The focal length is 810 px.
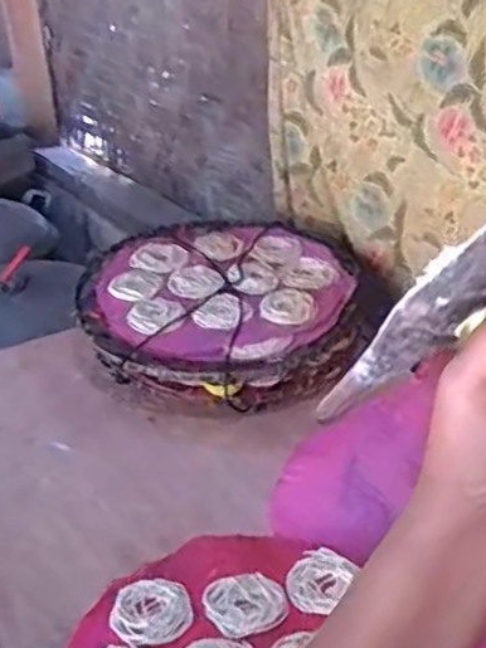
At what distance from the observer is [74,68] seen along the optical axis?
8.380ft

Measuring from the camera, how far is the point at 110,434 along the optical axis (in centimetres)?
107.6

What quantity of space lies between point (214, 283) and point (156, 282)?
0.09 m

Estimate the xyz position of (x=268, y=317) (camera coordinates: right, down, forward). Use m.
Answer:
(0.036, -0.009, 1.123)

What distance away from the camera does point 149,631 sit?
778 mm

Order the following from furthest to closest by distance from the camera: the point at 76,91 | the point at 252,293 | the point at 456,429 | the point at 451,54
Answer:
the point at 76,91, the point at 252,293, the point at 451,54, the point at 456,429

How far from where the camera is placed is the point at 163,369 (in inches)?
41.66

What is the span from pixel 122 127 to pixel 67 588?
6.147 ft

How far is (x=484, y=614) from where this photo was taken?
0.34 m

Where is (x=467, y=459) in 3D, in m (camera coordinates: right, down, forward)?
(0.092, 0.055, 0.332)

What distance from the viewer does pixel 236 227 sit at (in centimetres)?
135.8

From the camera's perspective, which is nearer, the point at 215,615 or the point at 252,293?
the point at 215,615

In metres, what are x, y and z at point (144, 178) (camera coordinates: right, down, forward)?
(-0.283, -0.417, 2.289)

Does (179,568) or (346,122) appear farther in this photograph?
(346,122)

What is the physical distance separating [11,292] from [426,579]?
1.55 metres

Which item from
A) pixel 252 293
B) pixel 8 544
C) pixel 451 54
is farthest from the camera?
pixel 252 293

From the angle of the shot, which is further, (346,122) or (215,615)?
(346,122)

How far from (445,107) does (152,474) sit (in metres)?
0.61

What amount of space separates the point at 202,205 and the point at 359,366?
1612 millimetres

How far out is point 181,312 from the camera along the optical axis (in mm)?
1149

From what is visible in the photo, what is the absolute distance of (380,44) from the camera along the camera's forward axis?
3.736ft

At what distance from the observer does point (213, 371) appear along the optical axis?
104.7 cm
